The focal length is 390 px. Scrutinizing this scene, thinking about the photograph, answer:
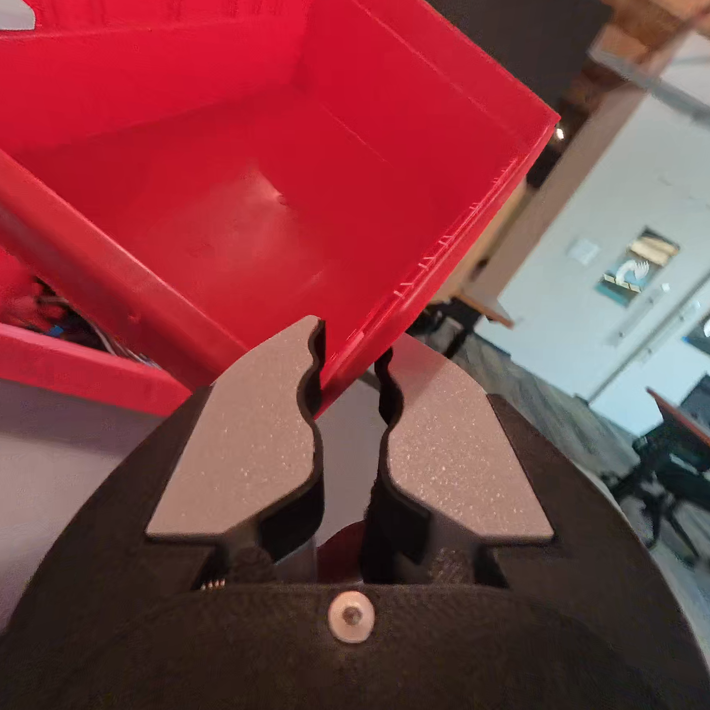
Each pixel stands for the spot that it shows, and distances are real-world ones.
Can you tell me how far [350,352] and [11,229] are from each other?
0.117 m

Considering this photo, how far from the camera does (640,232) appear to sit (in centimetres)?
415.1

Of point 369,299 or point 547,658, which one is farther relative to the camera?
point 369,299

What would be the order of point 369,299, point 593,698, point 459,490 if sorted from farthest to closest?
point 369,299 → point 459,490 → point 593,698

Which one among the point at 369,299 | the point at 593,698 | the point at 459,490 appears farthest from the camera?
the point at 369,299

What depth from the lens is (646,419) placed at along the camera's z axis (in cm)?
474.6

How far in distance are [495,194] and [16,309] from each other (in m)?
0.376

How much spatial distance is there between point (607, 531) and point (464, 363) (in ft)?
12.392

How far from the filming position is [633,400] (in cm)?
470.3

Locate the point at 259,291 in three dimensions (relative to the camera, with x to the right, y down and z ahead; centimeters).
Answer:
(-5.3, -3.5, 21.1)

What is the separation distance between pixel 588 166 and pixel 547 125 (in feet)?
16.335

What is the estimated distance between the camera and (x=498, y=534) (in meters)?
0.065

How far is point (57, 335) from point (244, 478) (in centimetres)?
35.1

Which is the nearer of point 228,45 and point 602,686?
point 602,686

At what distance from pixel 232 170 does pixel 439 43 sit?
0.171m

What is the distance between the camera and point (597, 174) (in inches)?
159.28

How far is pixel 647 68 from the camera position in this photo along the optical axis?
13.472 feet

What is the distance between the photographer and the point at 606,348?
4.603m

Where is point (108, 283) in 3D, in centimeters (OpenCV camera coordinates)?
(-7.6, -2.2, 11.8)

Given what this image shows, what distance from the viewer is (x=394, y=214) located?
0.297 m

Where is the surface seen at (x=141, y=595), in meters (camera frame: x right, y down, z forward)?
(-0.031, 0.034, 0.056)

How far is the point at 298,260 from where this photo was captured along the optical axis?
23.5 centimetres
